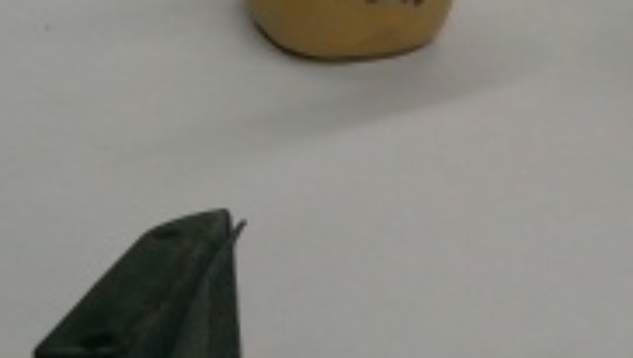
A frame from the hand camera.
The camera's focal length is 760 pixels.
the spot at (286, 210) behind the spot at (19, 356) (depth) (mm): 49
camera range to the spot at (568, 112) (mm): 296
the spot at (530, 258) depth value (mm): 232
nearer of the spot at (307, 307) and the spot at (266, 137): spot at (307, 307)
the spot at (133, 172) observed depth (mm): 241
